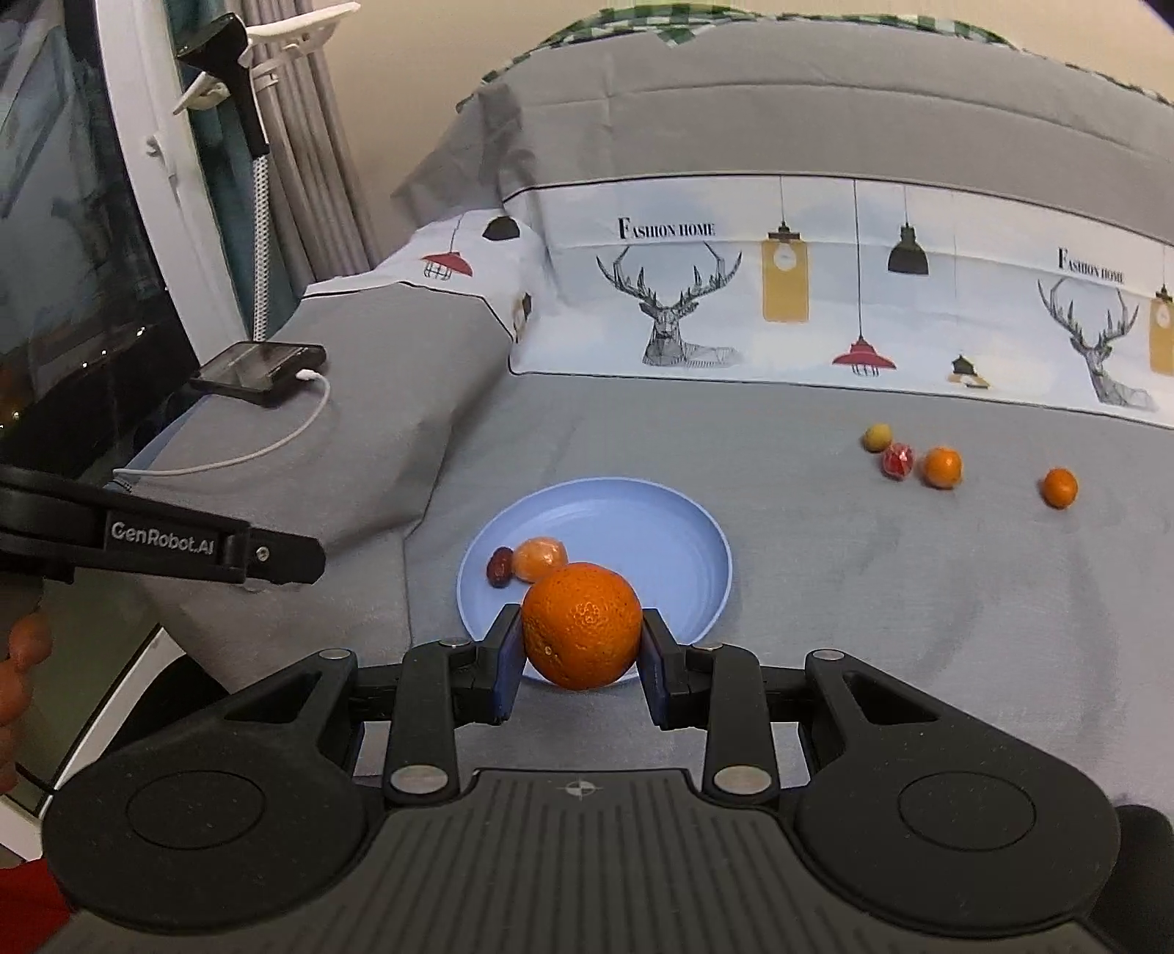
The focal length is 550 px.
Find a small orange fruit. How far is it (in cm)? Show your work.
Position in the image: (580, 614)
Opposite edges: (581, 563), (581, 689)
Size in the image = 689 - 563 = 126 px
Real size ≈ 3.1 cm
Distance from the camera = focal length · real size / size in the image = 550 · 3.1 / 126 = 13.5 cm
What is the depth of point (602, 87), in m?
0.589
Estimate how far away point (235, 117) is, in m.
0.613
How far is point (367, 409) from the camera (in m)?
0.431
